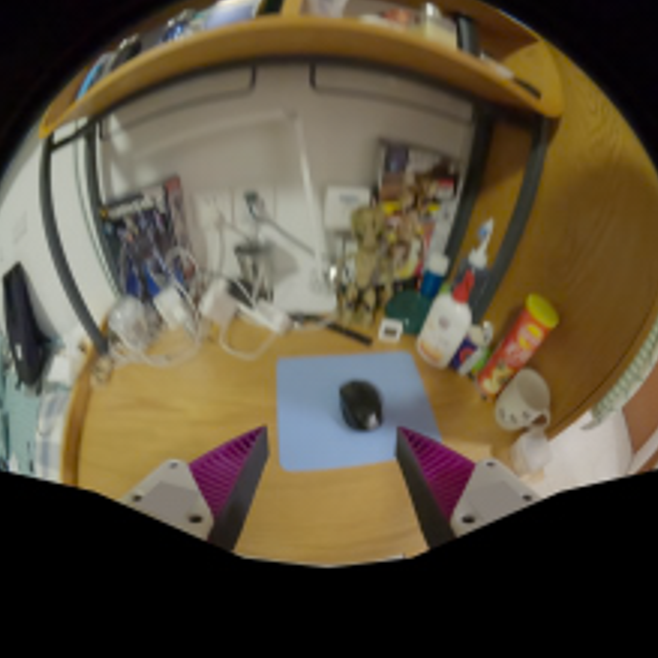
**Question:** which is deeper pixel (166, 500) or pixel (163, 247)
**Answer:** pixel (163, 247)

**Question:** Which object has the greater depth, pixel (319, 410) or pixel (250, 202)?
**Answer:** pixel (250, 202)

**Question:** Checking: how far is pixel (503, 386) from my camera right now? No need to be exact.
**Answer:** 42 cm

